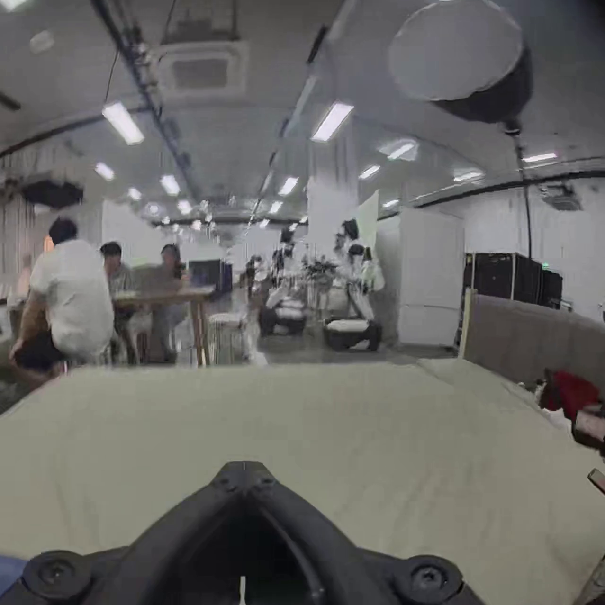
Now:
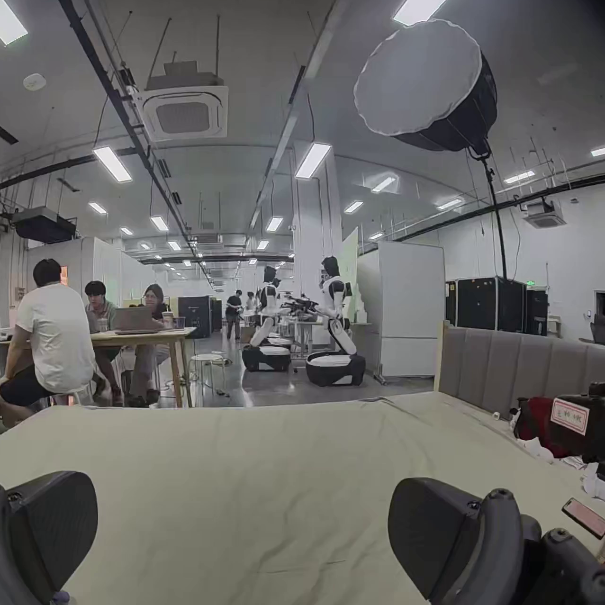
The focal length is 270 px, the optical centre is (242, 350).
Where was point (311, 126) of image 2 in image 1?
[332, 87]
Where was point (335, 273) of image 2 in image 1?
[355, 236]
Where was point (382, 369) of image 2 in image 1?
[398, 336]
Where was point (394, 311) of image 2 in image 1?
[413, 278]
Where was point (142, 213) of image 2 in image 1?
[151, 175]
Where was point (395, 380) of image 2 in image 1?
[412, 348]
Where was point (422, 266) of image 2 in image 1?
[442, 235]
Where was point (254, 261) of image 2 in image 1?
[265, 224]
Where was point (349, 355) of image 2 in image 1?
[366, 320]
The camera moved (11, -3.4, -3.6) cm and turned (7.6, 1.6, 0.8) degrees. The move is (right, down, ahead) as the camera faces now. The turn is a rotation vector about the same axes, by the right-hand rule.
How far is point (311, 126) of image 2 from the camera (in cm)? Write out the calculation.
Same point in image 1: (332, 87)
Lens distortion: too large to triangulate
Depth ≈ 435.9 cm
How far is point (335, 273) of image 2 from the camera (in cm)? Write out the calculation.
Same point in image 1: (355, 236)
Lens distortion: too large to triangulate
Depth ≈ 301.5 cm
